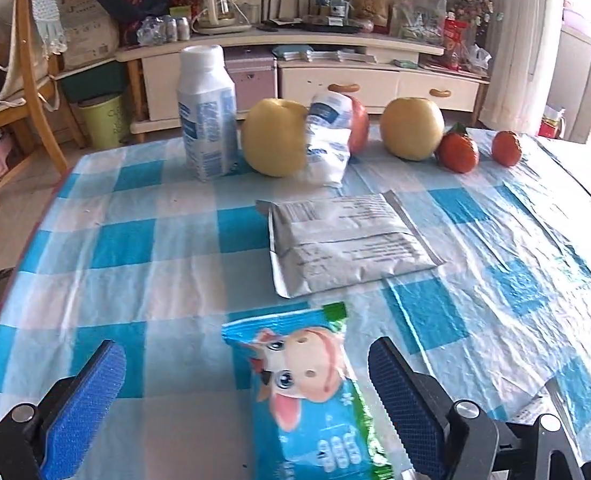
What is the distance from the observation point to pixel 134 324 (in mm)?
199

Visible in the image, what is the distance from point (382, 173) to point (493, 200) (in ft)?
0.46

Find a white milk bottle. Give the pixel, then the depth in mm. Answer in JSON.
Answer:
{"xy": [206, 114], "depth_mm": 276}

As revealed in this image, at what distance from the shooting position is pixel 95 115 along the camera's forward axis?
1.16m

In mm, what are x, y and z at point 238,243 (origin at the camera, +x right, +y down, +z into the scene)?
(-46, 3, 263)

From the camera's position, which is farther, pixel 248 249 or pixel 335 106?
pixel 335 106

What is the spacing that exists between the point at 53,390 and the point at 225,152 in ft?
0.92

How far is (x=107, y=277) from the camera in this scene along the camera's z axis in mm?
227

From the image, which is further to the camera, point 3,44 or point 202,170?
point 3,44

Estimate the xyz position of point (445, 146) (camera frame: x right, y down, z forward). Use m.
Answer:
(0.186, -0.113, 0.363)

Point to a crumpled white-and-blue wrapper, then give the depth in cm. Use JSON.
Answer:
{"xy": [324, 141], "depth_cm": 30.4}

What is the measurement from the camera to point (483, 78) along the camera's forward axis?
56.00 inches

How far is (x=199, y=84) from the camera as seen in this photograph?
0.26m

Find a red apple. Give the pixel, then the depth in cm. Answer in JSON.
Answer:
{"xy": [359, 124], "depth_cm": 34.0}

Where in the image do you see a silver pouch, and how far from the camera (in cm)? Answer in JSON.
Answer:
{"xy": [349, 242], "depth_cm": 24.9}

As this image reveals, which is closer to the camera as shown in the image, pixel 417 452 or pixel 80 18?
pixel 417 452

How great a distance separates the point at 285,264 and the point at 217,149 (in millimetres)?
149

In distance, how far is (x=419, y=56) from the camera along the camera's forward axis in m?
1.37

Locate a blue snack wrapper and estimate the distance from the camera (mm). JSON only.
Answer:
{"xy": [311, 409], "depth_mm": 145}

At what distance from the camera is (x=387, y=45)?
1.25m

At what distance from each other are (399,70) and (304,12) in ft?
1.75

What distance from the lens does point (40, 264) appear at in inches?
8.90
